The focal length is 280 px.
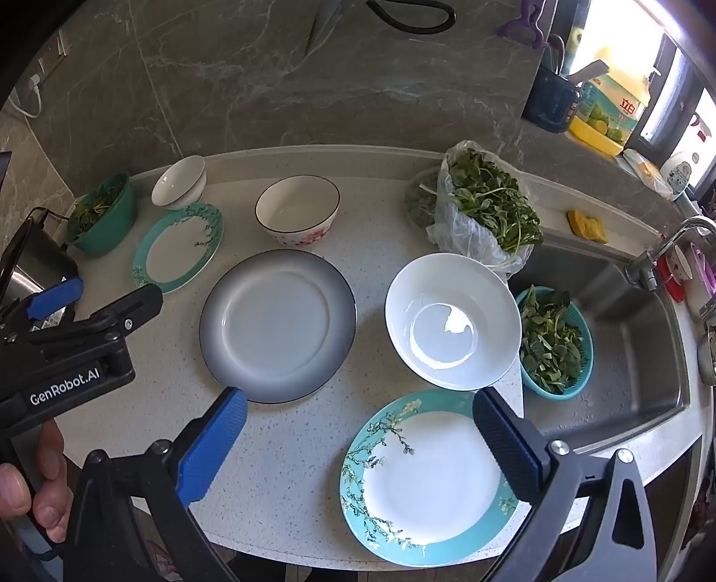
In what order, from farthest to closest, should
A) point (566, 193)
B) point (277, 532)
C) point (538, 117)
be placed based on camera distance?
1. point (566, 193)
2. point (538, 117)
3. point (277, 532)

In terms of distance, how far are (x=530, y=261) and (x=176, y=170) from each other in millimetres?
721

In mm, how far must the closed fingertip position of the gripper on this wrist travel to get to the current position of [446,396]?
171

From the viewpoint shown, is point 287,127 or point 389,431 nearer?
point 389,431

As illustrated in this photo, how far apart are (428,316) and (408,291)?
0.041 metres

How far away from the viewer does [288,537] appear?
0.218 metres

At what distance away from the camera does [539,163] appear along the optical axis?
0.366 meters

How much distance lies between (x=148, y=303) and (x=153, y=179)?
506mm

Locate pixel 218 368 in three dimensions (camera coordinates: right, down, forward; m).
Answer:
(-0.164, 0.069, 0.287)

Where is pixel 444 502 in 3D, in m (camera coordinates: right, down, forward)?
(0.094, 0.211, 0.234)

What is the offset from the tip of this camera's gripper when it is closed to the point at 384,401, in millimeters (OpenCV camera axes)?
(28, 64, 157)

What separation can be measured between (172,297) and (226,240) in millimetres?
120

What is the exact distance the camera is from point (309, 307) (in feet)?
1.066

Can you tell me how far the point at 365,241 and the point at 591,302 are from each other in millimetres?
677

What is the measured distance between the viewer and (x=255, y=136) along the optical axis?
36.7cm

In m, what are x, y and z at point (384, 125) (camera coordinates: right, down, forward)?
(0.040, -0.285, 0.352)

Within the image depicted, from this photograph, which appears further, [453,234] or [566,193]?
[566,193]

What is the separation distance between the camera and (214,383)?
29.0cm

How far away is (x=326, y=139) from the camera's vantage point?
1.246 feet

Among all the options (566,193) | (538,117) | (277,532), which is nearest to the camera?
(277,532)

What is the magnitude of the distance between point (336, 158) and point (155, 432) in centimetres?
49.1

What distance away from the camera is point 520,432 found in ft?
0.221

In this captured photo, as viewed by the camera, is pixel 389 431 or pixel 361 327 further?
pixel 361 327

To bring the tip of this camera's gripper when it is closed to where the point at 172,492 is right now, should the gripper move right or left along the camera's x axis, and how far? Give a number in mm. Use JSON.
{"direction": "left", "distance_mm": 49}

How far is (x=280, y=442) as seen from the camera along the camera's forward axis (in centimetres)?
26.5

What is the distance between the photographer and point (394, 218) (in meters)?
0.397

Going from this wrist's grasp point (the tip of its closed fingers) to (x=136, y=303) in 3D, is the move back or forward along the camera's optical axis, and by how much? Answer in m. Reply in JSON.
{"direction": "back", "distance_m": 0.024}
